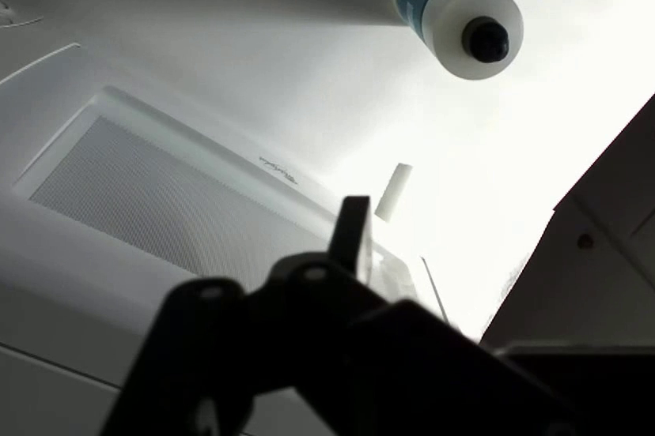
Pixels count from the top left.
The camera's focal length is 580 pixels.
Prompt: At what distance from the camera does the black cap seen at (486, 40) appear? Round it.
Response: 36 cm

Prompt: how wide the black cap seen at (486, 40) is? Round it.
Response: 3 cm

